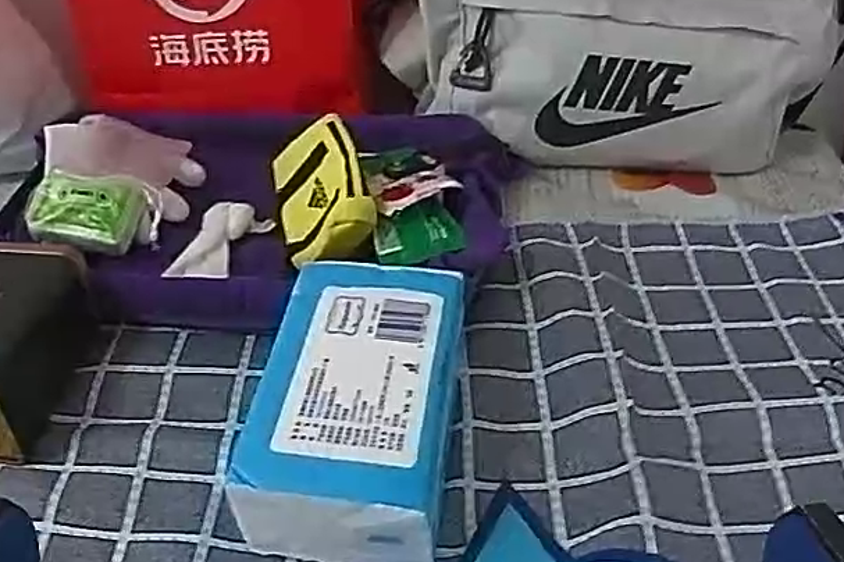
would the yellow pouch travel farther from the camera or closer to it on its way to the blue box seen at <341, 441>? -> closer
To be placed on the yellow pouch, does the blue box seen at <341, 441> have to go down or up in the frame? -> up
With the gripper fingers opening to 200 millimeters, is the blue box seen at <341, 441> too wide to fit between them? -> no
